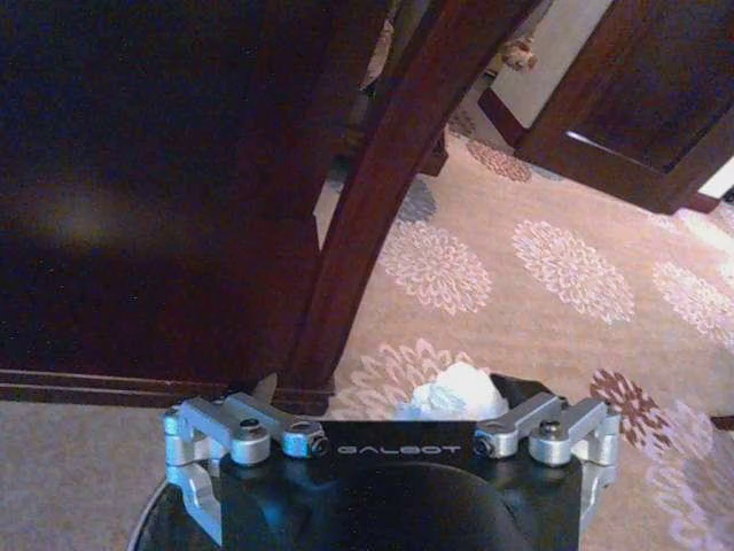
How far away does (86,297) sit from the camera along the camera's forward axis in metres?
0.664

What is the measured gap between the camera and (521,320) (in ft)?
3.715

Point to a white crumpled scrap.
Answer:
[453,394]

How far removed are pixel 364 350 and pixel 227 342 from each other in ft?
0.927

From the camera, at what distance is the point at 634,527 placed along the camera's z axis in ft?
2.697

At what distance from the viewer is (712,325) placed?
4.941 ft

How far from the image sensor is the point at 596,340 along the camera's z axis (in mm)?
1196

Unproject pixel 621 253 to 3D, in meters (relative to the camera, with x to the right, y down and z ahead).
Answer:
(0.949, -0.095, 1.642)

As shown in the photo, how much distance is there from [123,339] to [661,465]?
3.544 feet

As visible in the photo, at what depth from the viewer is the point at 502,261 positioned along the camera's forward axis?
1.300 m

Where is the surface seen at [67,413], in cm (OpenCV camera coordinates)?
(-40.8, 18.6, 61.2)

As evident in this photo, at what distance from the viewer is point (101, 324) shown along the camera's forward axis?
64.7cm

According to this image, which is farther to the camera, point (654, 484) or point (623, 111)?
point (623, 111)

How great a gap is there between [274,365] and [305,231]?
0.332 metres

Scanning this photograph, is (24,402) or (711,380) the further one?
(711,380)

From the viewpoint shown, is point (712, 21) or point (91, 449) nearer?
point (91, 449)

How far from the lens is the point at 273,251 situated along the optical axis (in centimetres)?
84.2

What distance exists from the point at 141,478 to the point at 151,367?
145 millimetres
